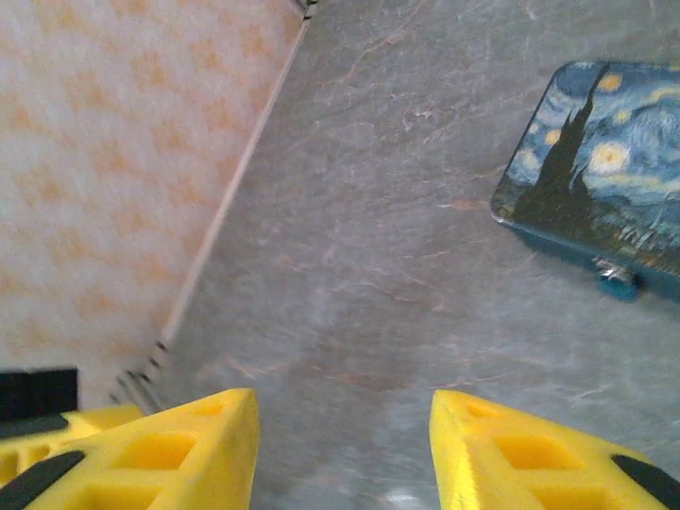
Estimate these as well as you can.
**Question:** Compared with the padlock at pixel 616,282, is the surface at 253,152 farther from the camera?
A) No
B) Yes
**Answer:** B

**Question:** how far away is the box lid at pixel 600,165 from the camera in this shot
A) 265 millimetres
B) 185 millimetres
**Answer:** A

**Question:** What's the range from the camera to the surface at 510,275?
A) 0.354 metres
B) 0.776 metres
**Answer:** A

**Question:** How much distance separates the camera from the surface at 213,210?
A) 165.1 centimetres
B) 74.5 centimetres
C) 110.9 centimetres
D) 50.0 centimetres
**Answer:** B

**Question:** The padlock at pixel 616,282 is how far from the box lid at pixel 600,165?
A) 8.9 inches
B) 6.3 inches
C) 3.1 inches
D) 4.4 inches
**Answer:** C

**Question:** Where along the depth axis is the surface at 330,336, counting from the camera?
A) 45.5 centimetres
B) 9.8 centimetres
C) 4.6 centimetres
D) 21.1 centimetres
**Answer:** A

